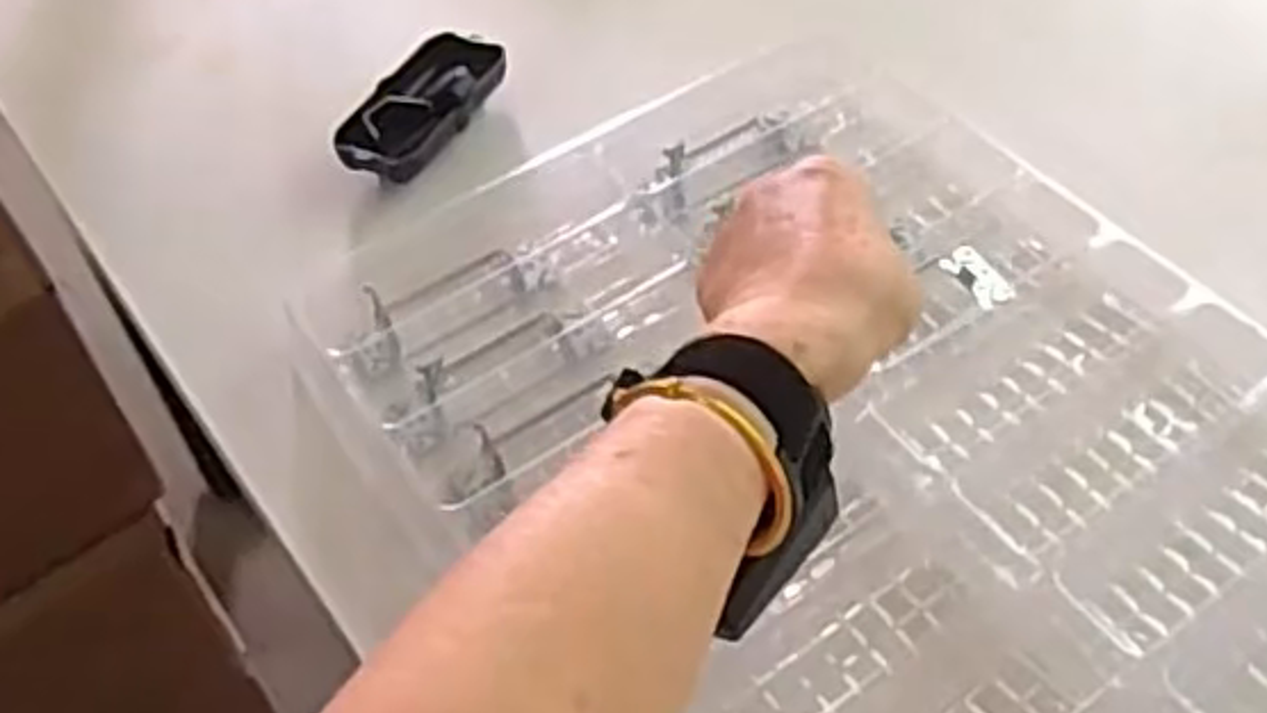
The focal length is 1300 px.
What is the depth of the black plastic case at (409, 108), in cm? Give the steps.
Endpoints: (353, 171), (487, 42)
True size ~ 10.5 cm
Size in the image = sqrt((487 - 353)**2 + (171 - 42)**2) = 186 px
Depth = focal length * true size / size in the image = 1300 * 10.5 / 186 = 73.4 cm
